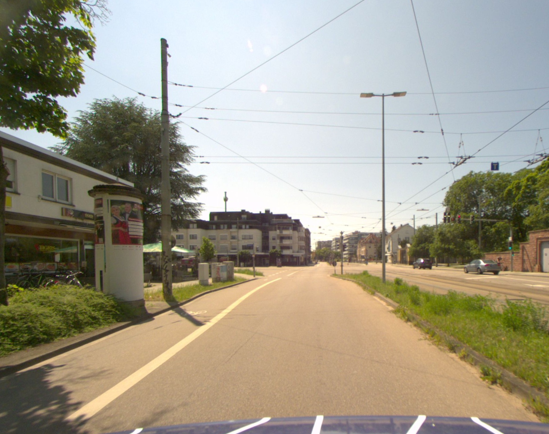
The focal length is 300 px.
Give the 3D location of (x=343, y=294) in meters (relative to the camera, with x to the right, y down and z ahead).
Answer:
(3.40, 3.76, 14.01)

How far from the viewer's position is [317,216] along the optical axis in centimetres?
4186

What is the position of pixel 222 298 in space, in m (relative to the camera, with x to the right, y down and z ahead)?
(-2.50, 4.07, 15.14)

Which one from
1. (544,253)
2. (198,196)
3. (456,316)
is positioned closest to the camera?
(456,316)

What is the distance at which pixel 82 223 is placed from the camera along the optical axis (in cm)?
1866

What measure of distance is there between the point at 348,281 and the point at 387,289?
8.15 m

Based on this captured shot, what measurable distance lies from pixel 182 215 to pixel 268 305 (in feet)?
85.9

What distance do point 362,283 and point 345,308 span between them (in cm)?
843

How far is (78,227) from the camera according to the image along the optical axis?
1798 cm

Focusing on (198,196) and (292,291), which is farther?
(198,196)

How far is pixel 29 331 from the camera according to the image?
6.36 m

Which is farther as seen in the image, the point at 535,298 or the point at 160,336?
the point at 535,298

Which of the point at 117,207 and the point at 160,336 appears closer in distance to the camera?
the point at 160,336

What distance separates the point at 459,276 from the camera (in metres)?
24.4

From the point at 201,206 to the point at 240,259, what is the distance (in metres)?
42.0

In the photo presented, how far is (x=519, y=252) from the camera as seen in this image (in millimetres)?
27132

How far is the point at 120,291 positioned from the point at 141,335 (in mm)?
3274

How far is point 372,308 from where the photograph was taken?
948 centimetres

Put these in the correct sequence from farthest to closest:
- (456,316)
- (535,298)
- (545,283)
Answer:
(545,283) > (535,298) > (456,316)

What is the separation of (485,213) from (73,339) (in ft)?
146

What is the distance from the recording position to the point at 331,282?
2131 cm

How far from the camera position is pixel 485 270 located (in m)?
24.2

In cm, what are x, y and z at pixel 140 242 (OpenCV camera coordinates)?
(-455, 97, 1139)
